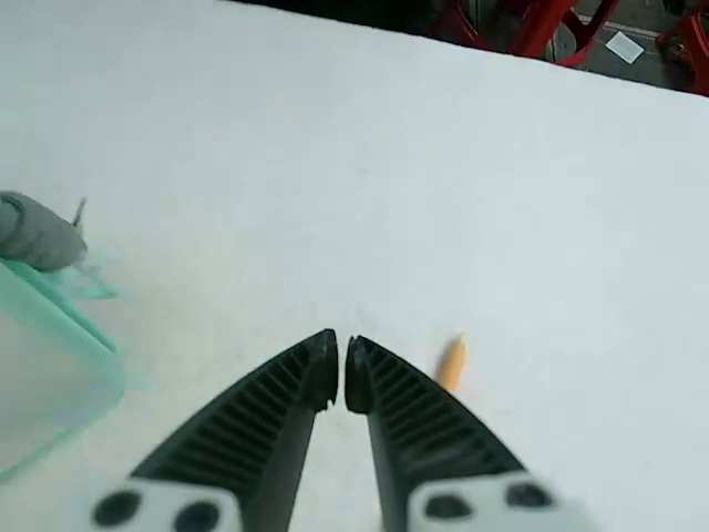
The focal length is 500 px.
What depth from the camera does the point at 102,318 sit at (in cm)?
29.9

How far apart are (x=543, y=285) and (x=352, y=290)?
0.137 m

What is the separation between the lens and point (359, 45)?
0.413 metres

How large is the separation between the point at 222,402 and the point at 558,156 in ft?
1.209

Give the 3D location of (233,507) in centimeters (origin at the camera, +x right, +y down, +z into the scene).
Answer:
(-2.0, 3.6, 7.5)

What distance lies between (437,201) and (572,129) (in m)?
0.143

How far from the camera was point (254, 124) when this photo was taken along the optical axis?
14.52 inches

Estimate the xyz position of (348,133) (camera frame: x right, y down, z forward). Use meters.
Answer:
(-0.013, -0.101, 0.378)

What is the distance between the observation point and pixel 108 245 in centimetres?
31.6

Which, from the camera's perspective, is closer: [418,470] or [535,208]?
[418,470]

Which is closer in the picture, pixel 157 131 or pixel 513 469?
pixel 513 469

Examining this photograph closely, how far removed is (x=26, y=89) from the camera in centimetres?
35.3

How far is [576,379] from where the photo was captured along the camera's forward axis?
33.1 cm

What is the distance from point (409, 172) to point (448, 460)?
0.305m

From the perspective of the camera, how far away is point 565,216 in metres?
0.381

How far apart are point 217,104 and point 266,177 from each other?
7.2 centimetres

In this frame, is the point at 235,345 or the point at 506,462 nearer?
the point at 506,462

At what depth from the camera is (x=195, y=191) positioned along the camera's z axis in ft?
1.117

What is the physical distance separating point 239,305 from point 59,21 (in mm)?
269

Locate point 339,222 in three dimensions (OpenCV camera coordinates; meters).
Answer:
(-0.018, -0.031, 0.348)

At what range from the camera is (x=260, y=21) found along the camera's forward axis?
40.7 cm
